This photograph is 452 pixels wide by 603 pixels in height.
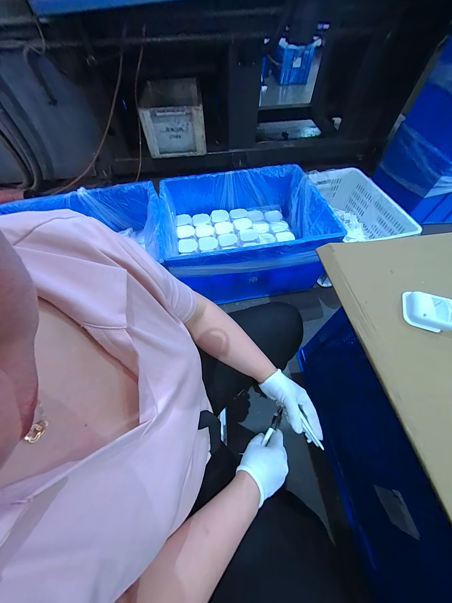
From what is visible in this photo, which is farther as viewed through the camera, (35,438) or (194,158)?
(194,158)

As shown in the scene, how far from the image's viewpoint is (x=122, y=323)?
0.661 ft

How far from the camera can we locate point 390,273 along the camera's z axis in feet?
1.686

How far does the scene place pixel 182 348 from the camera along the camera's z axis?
0.292 metres

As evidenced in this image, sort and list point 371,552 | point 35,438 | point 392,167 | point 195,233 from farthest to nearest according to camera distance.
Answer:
point 392,167 > point 195,233 > point 371,552 > point 35,438

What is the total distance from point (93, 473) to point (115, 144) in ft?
5.653

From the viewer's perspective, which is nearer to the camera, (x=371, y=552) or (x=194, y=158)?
(x=371, y=552)

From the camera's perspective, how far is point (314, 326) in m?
1.002

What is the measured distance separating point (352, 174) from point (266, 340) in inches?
40.46

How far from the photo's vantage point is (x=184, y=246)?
1007mm

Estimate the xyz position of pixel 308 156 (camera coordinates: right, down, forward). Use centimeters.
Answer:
(59.6, -104.6, 149.9)

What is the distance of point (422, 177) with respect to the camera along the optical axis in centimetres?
105.0

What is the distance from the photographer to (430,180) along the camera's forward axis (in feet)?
3.375

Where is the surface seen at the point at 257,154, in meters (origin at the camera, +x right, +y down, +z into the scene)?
(0.226, -1.062, 1.504)

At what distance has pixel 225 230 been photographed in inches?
42.22

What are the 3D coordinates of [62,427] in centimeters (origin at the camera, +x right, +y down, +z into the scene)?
(-12.6, 9.7, 16.0)

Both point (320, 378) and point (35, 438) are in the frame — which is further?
point (320, 378)

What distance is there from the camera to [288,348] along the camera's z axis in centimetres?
54.0

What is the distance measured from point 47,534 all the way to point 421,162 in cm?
167.0

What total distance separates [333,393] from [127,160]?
1.760m

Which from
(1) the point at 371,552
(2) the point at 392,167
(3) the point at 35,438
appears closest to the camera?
(3) the point at 35,438

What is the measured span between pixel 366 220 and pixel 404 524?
1148 mm

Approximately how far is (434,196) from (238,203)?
3.360 ft
